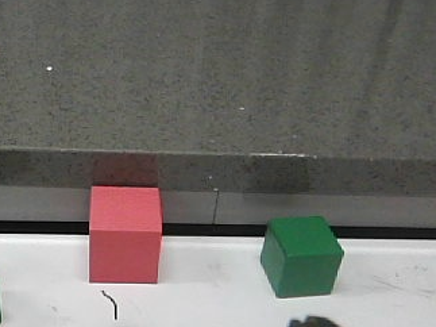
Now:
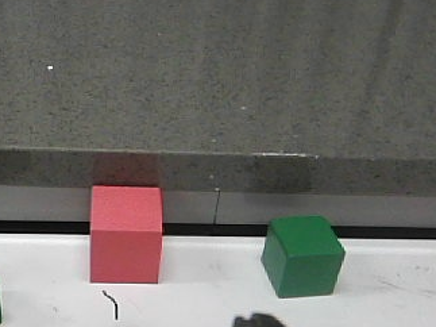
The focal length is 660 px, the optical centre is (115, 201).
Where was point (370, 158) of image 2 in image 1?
[368, 159]
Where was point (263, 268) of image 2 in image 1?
[262, 268]
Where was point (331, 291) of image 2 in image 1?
[330, 291]
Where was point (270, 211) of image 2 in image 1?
[269, 211]
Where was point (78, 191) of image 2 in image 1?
[78, 191]
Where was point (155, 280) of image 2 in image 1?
[154, 280]
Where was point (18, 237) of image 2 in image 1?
[17, 237]
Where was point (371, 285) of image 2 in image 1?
[370, 285]
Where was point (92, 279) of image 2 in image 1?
[91, 279]
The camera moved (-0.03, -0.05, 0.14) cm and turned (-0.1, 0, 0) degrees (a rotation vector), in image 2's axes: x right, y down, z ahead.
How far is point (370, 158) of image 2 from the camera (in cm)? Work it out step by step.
Match in image 1: (368, 159)
Lens distortion: small
With the camera's turn undone = (368, 159) rotated by (0.1, 0, 0) degrees = (368, 158)
Shift in x = 368 - 370 = -2 px, too small to triangulate
Depth ≈ 56.7 cm
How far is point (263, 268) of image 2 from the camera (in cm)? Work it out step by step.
Match in image 1: (262, 268)
Lens distortion: small
With the camera's turn undone = (262, 268) rotated by (0.1, 0, 0) degrees = (262, 267)
Shift in x = 262 - 263 = -1 px, too small to triangulate
Depth ≈ 59.1 cm
